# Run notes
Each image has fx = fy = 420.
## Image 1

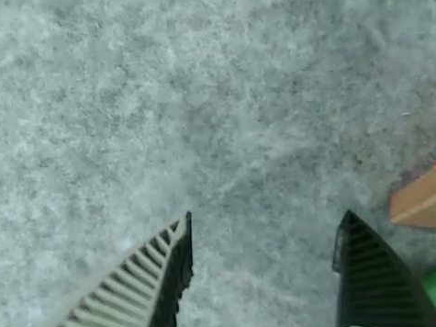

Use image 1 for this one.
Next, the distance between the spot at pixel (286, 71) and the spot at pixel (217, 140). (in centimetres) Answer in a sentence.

The direct distance between the spot at pixel (286, 71) and the spot at pixel (217, 140) works out to 3.1 centimeters.

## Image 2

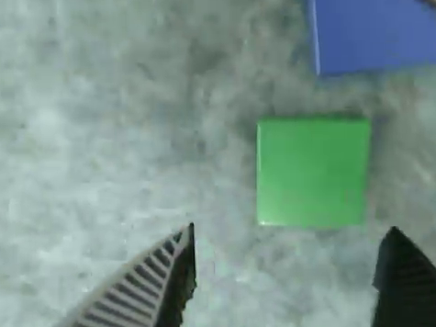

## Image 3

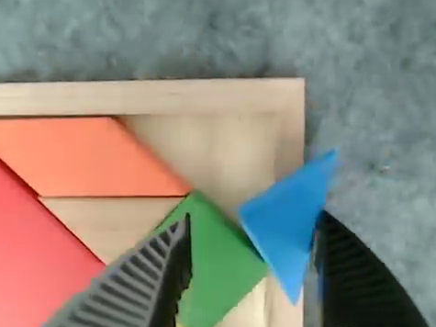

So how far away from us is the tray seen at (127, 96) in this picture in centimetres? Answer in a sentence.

From the viewpoint of this photo, the tray seen at (127, 96) is 13.1 centimeters away.

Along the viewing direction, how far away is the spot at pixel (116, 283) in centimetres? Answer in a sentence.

Relative to the camera, the spot at pixel (116, 283) sits at a depth of 9.6 centimeters.

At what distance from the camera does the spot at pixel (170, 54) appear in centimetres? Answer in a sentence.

The estimated depth of the spot at pixel (170, 54) from the camera is 13.5 centimeters.

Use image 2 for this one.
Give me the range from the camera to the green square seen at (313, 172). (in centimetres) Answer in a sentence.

The green square seen at (313, 172) sits 11.8 centimeters from the camera.

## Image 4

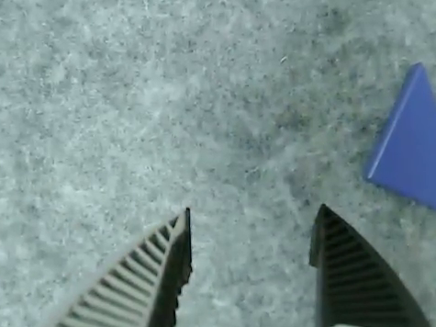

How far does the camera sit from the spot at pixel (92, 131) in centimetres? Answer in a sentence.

The picture puts the spot at pixel (92, 131) at a depth of 16.7 centimeters.

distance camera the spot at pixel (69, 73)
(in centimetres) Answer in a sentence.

The distance from the camera to the spot at pixel (69, 73) is 16.8 centimeters.

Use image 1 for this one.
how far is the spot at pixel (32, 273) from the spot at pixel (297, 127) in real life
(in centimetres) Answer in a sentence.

A string stretched from the spot at pixel (297, 127) to the spot at pixel (32, 273) would measure 9.6 centimeters.

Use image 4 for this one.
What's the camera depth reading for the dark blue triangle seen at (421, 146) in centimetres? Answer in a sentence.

The dark blue triangle seen at (421, 146) appears at a camera distance of 16.1 centimeters.

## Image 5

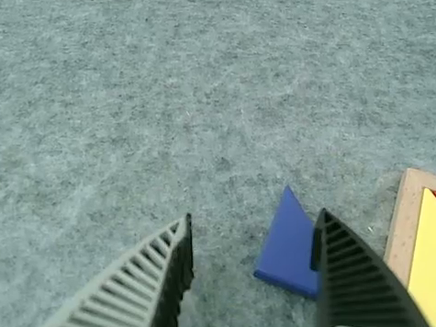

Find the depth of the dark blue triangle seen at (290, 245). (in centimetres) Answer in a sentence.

Measured from the camera, the dark blue triangle seen at (290, 245) is 17.4 centimeters away.

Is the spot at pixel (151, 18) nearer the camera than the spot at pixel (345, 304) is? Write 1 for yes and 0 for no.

0

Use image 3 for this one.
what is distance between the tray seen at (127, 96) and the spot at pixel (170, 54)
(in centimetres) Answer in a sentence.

The Euclidean distance from the tray seen at (127, 96) to the spot at pixel (170, 54) measures 1.9 centimeters.

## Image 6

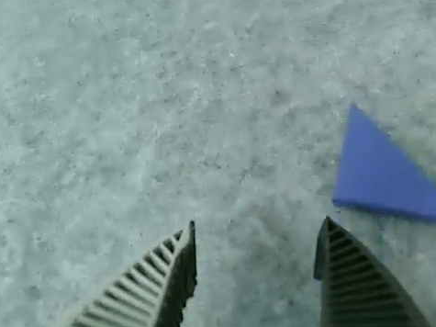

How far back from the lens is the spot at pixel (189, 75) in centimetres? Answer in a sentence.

The spot at pixel (189, 75) appears at a camera distance of 21.0 centimeters.

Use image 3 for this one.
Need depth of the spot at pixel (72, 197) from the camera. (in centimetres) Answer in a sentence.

The spot at pixel (72, 197) lies at roughly 14.0 centimeters from the camera.

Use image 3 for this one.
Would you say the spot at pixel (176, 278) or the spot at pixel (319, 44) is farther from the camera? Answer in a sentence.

Ranking the spot at pixel (176, 278) and the spot at pixel (319, 44) by depth, the farther comes out as the spot at pixel (319, 44).

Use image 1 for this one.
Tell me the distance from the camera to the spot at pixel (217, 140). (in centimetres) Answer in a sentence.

The spot at pixel (217, 140) sits 13.1 centimeters from the camera.

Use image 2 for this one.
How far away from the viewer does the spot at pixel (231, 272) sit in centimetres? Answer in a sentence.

The range from the camera to the spot at pixel (231, 272) is 14.5 centimeters.

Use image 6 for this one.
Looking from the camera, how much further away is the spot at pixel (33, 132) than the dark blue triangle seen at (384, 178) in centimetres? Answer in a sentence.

Depth-wise, the spot at pixel (33, 132) exceeds the dark blue triangle seen at (384, 178) by 5.3 centimeters.

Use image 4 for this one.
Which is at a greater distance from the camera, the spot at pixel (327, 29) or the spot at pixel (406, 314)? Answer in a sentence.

Between the spot at pixel (327, 29) and the spot at pixel (406, 314), the more distant from the lens is the spot at pixel (327, 29).

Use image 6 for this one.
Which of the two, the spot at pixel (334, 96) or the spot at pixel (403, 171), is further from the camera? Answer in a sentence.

Out of the spot at pixel (334, 96) and the spot at pixel (403, 171), the one further from the camera is the spot at pixel (334, 96).

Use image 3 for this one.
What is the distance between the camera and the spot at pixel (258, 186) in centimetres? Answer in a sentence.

The spot at pixel (258, 186) appears at a camera distance of 13.8 centimeters.

